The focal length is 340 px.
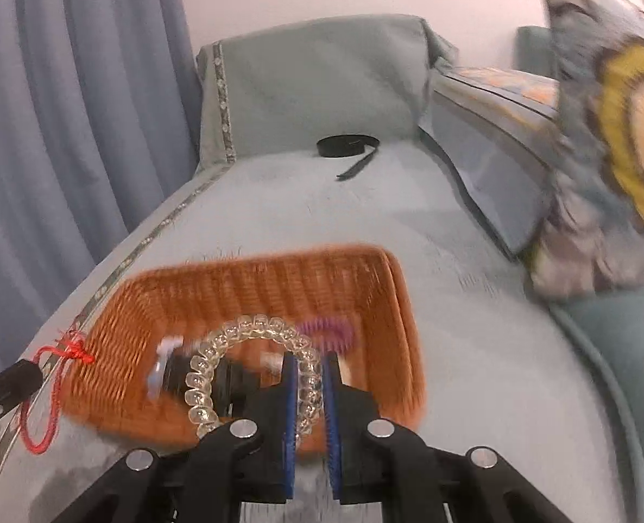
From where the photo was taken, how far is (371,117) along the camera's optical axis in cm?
96.8

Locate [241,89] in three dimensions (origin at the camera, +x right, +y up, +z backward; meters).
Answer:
(-0.260, 0.577, -0.987)

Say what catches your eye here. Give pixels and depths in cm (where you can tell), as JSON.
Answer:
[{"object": "clear beaded bracelet", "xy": [220, 347]}, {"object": "purple coiled hair tie", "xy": [328, 335]}, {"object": "black strap", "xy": [347, 146], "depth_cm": 91.1}, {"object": "orange wicker basket", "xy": [399, 311], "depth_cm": 23.6}]

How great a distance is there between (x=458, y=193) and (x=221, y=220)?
45.1 cm

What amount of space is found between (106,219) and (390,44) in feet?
3.145

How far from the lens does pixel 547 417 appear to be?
8.15 inches

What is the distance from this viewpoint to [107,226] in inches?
27.35

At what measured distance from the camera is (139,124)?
77.1 cm

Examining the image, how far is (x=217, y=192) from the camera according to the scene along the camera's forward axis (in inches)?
30.03

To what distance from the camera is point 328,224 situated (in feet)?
1.694

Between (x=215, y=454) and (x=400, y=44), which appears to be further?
(x=400, y=44)

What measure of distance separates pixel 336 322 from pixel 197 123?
1108 millimetres

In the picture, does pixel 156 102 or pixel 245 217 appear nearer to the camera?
pixel 245 217

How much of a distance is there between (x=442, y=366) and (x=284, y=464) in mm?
235

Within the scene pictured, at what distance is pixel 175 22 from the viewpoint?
36.31 inches

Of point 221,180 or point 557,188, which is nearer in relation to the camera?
point 557,188

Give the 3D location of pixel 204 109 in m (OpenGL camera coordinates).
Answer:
(-0.395, 0.529, -1.017)

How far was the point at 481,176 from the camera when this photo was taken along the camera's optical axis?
51.0 centimetres
